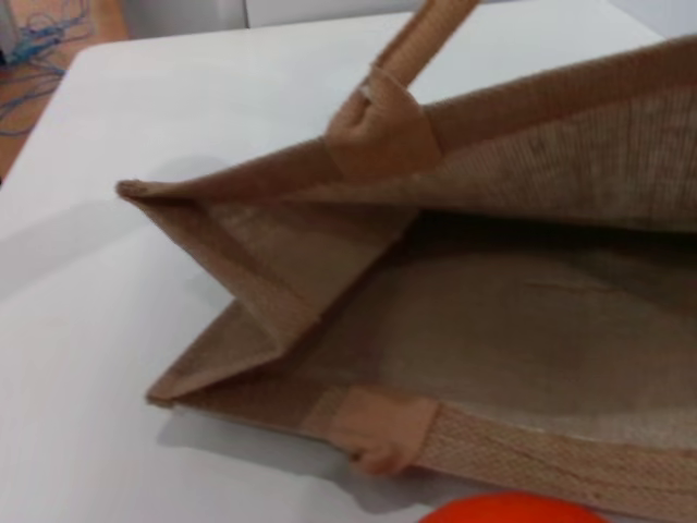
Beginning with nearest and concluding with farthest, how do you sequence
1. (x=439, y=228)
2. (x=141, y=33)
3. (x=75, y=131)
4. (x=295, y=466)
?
1. (x=295, y=466)
2. (x=439, y=228)
3. (x=75, y=131)
4. (x=141, y=33)

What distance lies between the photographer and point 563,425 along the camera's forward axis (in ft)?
0.887

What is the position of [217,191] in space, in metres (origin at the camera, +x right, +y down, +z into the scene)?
(-0.058, -0.030, 0.277)

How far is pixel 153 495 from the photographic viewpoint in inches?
10.56

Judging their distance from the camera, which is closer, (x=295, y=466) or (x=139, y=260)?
(x=295, y=466)

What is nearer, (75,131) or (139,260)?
(139,260)

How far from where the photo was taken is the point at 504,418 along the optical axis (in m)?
0.273

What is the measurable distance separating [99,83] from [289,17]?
0.791ft

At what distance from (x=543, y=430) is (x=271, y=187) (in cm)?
14.8

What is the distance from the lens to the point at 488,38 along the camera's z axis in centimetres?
67.6

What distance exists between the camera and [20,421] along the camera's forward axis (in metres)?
0.303

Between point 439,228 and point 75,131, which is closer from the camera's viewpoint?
point 439,228

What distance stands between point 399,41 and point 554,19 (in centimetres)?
53.9

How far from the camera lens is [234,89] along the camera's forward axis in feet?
1.983

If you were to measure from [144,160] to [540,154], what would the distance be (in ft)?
1.107

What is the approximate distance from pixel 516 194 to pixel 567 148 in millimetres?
33

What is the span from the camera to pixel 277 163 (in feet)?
0.845

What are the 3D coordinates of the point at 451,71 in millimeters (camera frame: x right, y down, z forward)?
(88, -177, 610)

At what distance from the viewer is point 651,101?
0.773ft

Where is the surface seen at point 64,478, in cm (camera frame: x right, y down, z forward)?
(-12.1, 9.0, 27.7)

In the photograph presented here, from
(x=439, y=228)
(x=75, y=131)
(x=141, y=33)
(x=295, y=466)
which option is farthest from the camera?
(x=141, y=33)

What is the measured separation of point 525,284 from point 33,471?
0.242 metres

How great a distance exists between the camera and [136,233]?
42.1cm
